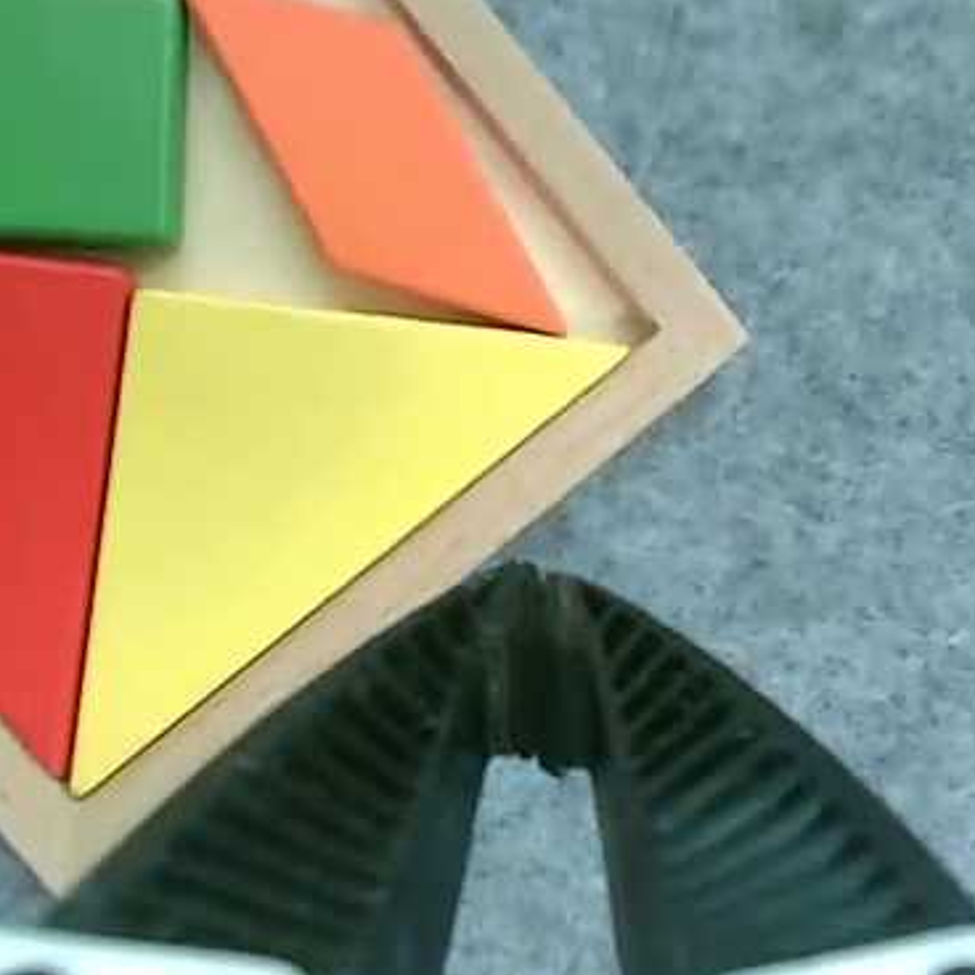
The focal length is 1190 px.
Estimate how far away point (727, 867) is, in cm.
8.5
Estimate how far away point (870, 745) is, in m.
0.18
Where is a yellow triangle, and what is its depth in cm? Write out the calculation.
Position in the image: (300, 483)
Edges: (135, 304), (356, 576)
Size in the image = √((356 - 135)² + (576 - 304)²) = 350 px
True size ≈ 4.7 cm
Depth = focal length · true size / size in the image = 1190 · 4.7 / 350 = 16.0 cm
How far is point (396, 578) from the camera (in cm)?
16.4
